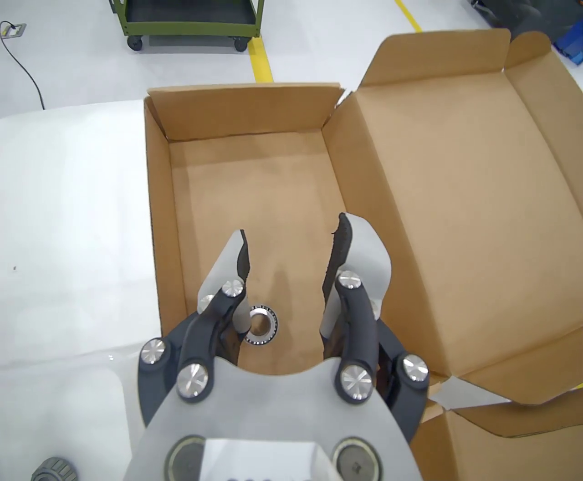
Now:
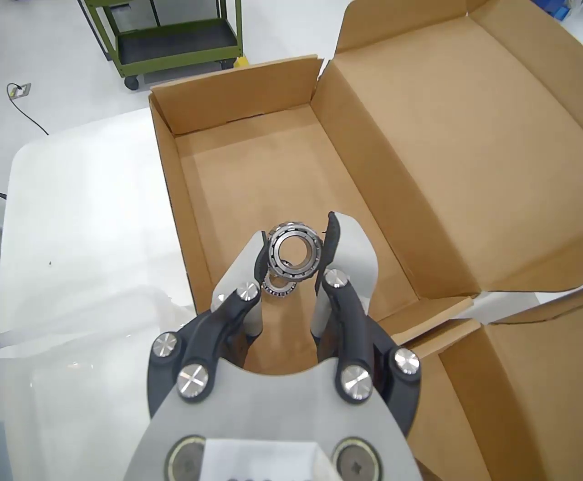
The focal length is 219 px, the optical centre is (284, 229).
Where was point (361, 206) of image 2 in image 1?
hidden
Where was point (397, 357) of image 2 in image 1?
on the gripper
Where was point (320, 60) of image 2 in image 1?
[342, 90]
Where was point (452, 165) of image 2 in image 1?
[454, 241]
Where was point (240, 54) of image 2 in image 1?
[256, 35]
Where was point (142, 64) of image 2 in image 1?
[149, 25]
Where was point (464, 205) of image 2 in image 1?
[456, 287]
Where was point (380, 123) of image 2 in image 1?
[392, 180]
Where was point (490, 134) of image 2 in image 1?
[497, 214]
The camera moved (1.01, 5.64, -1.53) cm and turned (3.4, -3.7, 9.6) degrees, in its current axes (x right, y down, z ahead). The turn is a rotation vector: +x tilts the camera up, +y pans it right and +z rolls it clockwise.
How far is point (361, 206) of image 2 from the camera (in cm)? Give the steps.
Same point in image 1: hidden, so can't triangulate
Depth ≈ 25.8 cm
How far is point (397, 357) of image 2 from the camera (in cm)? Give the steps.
Same point in image 1: it moves with the camera, so can't triangulate
Depth ≈ 6.6 cm
